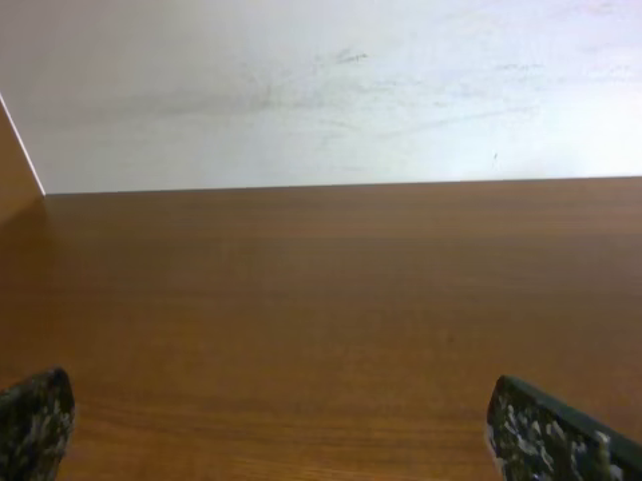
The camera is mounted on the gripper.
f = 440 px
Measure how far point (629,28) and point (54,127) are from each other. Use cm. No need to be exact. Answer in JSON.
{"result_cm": 75}
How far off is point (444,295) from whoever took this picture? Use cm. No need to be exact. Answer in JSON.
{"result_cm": 39}
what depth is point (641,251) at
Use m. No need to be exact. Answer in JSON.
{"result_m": 0.43}
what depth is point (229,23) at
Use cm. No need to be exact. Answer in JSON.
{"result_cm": 53}
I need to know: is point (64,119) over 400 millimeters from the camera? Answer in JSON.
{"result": true}
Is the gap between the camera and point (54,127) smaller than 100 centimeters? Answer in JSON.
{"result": true}
